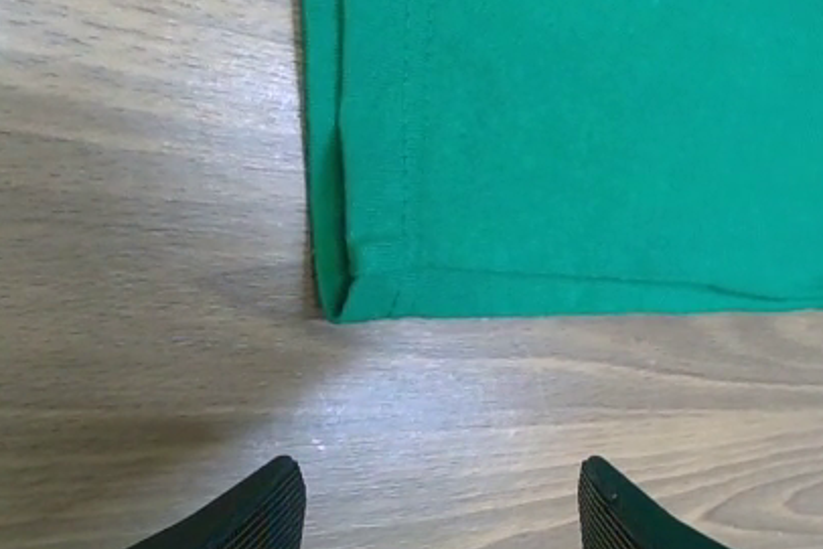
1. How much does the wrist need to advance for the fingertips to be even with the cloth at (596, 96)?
~3.7 inches
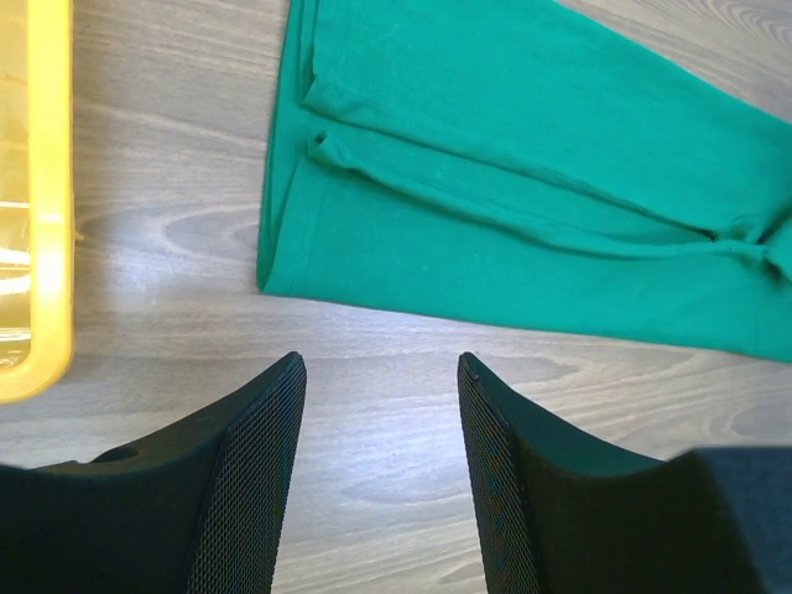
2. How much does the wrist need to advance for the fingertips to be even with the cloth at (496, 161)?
~7.8 inches
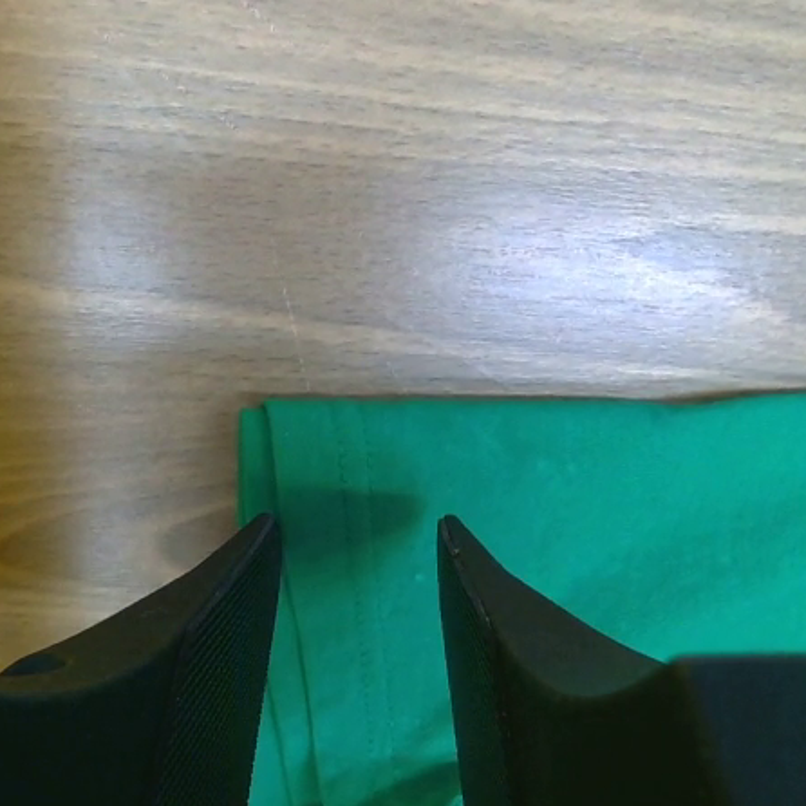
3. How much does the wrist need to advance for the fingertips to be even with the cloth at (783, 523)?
~0.8 inches
